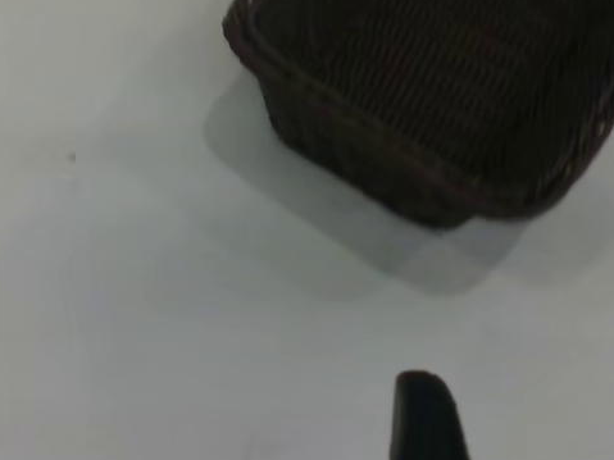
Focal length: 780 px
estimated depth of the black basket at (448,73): 20.2 in
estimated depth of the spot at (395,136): 15.2 in
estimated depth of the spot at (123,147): 19.2 in
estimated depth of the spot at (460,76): 20.2 in
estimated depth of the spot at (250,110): 20.0 in
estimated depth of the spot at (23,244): 17.9 in
